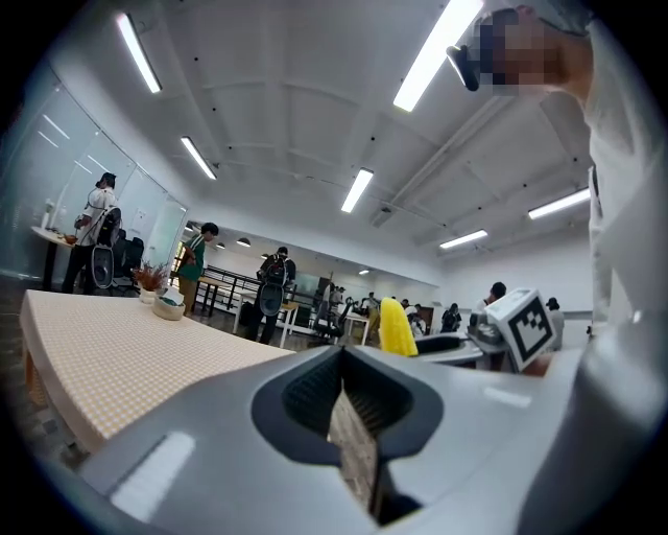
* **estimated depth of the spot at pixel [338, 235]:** 430 cm
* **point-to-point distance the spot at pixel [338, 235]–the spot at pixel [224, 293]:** 349 cm
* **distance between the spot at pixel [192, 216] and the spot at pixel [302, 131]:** 385 cm
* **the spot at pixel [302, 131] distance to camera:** 237 cm
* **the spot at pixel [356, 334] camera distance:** 439 cm
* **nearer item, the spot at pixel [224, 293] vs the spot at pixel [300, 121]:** the spot at pixel [300, 121]
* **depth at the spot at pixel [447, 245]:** 331 cm
